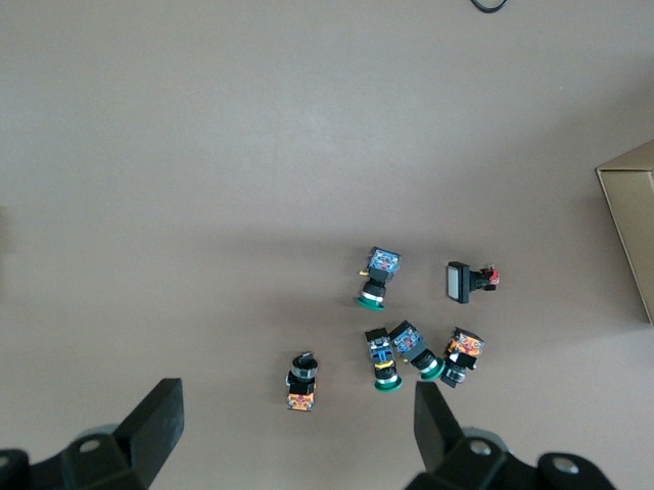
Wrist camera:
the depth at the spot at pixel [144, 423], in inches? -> 4.6 in
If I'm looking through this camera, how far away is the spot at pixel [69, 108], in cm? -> 48.9 cm
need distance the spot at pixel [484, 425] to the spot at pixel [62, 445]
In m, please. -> 0.610 m
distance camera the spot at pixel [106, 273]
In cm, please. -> 52.3 cm
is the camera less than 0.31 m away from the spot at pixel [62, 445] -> no
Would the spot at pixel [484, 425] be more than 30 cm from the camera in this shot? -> yes
